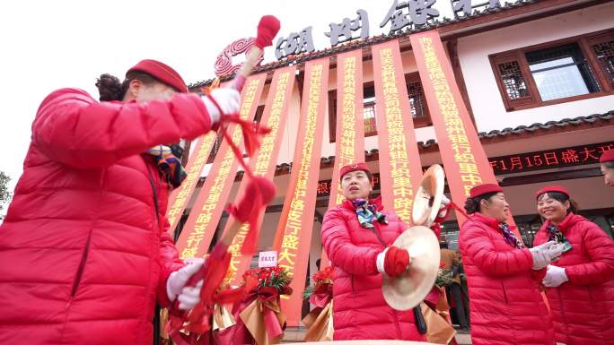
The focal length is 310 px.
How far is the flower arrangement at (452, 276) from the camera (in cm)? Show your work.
Edges: (435, 283), (465, 278)
Physical span: about 32.9 cm
Span in the image = sqrt((465 - 435)^2 + (283 - 278)^2) = 30 px
Distance = focal length * physical span / span in the image = 310 * 32.9 / 30 = 340.0 cm
